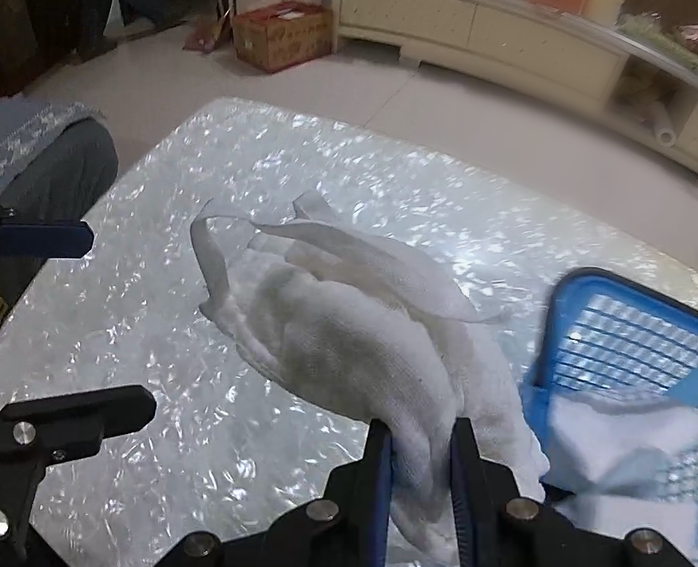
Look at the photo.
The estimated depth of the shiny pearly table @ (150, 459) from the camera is 29.1 cm.
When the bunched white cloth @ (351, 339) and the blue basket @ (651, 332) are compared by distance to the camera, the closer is the bunched white cloth.
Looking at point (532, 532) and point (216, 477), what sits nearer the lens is point (532, 532).
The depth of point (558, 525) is 6.0 cm.
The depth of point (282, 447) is 29.8 cm.
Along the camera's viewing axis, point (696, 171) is 118.1 cm out.
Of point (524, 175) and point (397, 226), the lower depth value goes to point (397, 226).
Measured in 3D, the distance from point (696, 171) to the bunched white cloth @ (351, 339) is 182.9 cm.
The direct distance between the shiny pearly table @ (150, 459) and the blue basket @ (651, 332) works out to 40.1 cm.
